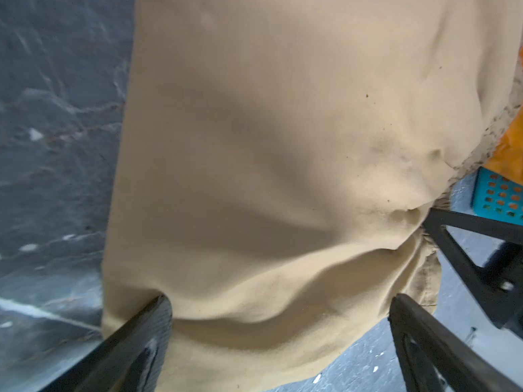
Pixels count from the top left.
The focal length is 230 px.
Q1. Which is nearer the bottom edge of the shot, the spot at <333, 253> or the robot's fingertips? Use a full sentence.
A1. The robot's fingertips are nearer the bottom of the shot than the spot at <333, 253>.

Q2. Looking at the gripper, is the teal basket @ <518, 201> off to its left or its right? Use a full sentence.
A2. In the photo, the teal basket @ <518, 201> is found to the right of the gripper.

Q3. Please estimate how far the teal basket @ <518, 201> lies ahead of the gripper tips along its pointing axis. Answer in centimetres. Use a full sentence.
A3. The forward offset of the teal basket @ <518, 201> from the gripper's fingertips along the gripper's axis is 17.7 cm.

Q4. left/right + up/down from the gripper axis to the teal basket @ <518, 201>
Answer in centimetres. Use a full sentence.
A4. The sideways and vertical offset from the gripper's axis to the teal basket @ <518, 201> is 29.8 cm to the right and 5.6 cm down.

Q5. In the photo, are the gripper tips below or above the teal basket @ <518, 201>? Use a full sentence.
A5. The gripper tips appear below the teal basket @ <518, 201> in the photo.

